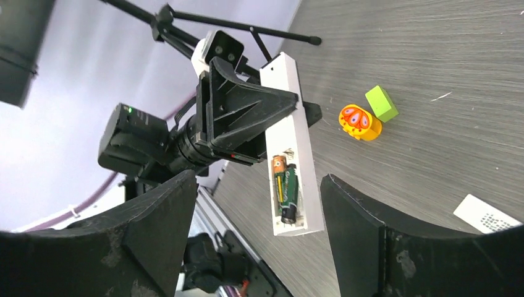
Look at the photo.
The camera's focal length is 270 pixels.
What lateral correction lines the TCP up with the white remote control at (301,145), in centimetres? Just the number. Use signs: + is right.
+3.1
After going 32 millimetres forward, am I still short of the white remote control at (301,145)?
Yes.
